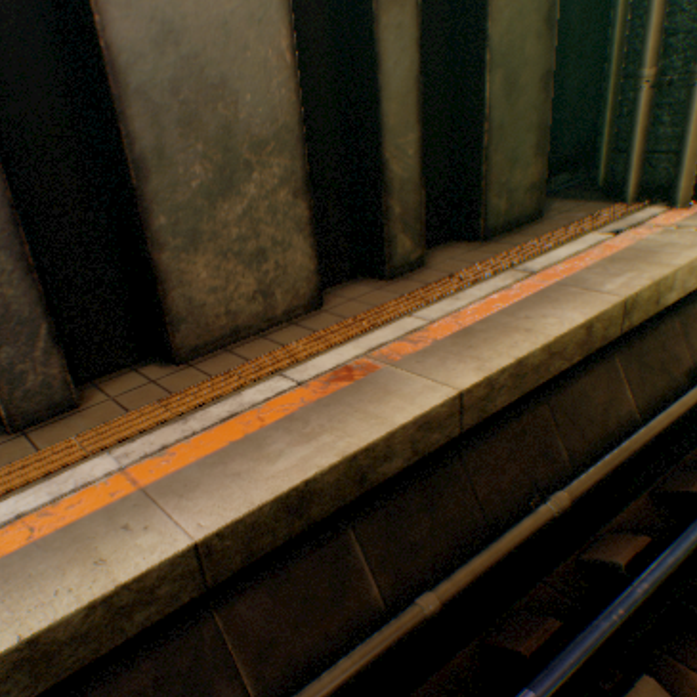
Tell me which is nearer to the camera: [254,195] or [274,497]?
[274,497]

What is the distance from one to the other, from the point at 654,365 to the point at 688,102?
3.05m

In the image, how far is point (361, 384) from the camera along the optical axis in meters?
4.26

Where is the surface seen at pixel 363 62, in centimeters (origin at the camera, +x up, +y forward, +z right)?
(240, 550, 8)

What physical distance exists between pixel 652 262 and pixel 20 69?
5.33 m

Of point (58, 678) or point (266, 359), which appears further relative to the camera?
point (266, 359)

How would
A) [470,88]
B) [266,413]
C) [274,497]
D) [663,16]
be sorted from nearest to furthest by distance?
[274,497]
[266,413]
[470,88]
[663,16]

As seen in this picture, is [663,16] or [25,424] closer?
[25,424]

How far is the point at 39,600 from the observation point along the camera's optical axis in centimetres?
255

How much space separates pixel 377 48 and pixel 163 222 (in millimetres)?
2388

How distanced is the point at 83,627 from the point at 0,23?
361 centimetres

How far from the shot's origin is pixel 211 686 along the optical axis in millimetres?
2997

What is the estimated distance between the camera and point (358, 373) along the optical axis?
14.5 ft

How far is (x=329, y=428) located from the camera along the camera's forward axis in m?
3.76

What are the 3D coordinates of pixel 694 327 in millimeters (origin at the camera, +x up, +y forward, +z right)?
(151, 6262, 3165)

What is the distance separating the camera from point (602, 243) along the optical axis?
6.64m

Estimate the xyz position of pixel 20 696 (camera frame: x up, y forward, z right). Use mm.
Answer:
(-1537, 2400, -1453)

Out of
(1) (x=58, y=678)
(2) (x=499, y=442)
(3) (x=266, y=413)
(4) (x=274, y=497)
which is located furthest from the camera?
(2) (x=499, y=442)

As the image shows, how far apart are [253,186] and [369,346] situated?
5.09ft

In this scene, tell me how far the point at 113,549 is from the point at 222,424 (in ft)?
3.96

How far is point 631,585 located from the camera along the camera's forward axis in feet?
11.9

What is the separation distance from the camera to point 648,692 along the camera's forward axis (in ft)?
10.6

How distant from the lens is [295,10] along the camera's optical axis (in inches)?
203
